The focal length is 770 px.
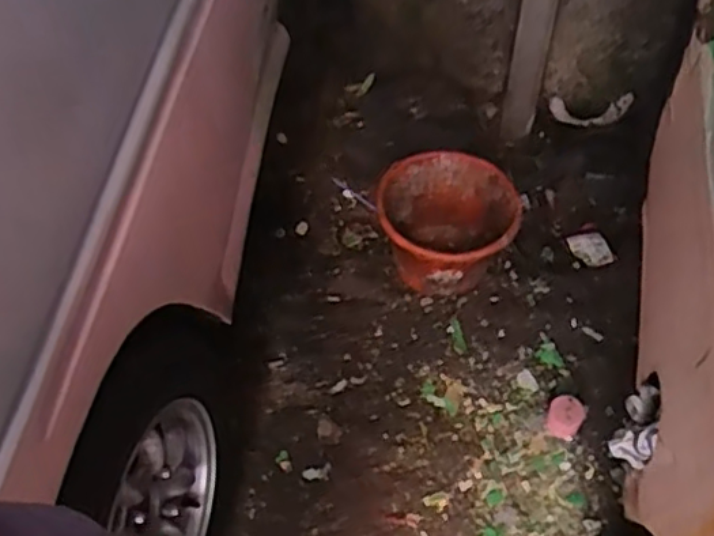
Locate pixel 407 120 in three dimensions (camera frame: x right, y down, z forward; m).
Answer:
(0.110, -0.321, 1.677)

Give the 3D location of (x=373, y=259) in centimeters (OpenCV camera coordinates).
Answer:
(3.4, -1.8, 158.2)

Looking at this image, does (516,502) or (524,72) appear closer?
(516,502)

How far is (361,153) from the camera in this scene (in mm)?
1666

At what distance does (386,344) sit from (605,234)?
532 mm

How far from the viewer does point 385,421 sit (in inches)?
55.91

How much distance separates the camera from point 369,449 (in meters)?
1.392

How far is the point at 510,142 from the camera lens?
168.5 centimetres

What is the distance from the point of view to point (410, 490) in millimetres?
1340

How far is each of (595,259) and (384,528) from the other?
691 millimetres

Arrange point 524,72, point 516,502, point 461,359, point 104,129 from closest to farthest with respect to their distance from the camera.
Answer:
point 104,129
point 516,502
point 461,359
point 524,72

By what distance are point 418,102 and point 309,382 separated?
656 mm

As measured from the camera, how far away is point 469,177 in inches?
60.87

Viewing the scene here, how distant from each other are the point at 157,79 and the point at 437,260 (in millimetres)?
701

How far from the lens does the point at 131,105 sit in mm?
846

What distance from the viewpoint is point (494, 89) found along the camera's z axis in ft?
5.492

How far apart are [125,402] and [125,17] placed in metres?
0.442

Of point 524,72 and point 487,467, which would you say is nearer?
point 487,467

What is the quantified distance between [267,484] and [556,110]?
40.40 inches

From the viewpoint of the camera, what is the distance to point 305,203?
1.661m

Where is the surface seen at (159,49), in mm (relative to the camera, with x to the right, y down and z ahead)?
(-222, -245, 863)

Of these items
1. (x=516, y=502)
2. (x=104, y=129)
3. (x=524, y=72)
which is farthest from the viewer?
(x=524, y=72)
